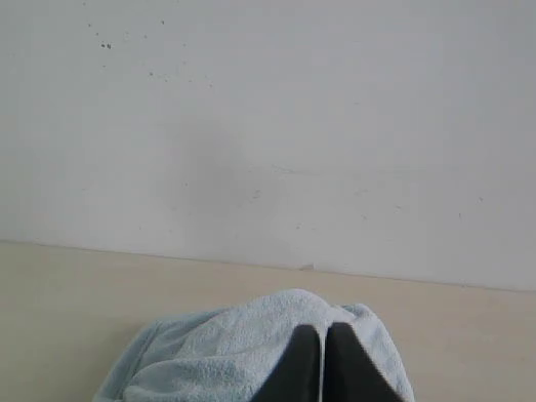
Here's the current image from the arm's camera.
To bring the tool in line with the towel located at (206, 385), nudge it left.
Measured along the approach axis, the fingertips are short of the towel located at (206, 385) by 173mm.
